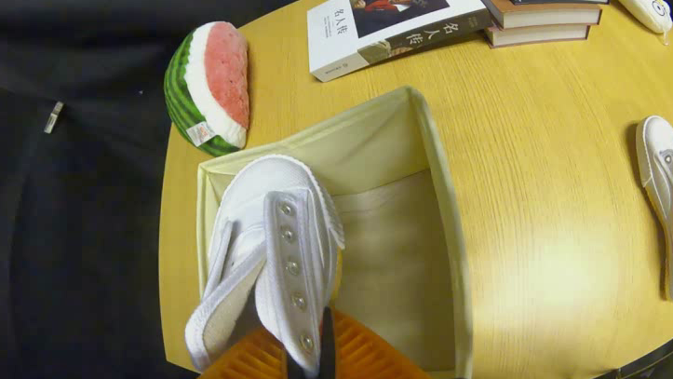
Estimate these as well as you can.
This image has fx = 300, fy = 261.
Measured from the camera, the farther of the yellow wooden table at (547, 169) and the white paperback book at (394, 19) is the white paperback book.
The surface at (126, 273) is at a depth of 70.5 cm.
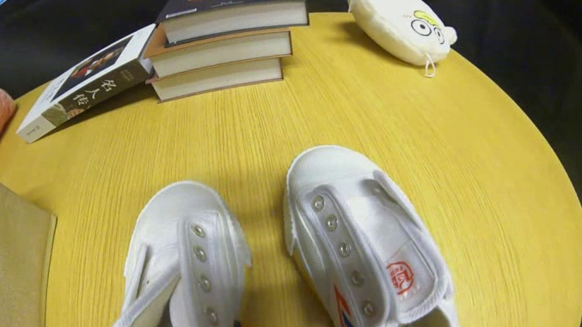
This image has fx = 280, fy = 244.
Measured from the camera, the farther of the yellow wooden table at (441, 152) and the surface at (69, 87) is the surface at (69, 87).
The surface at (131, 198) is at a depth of 24.4 cm.
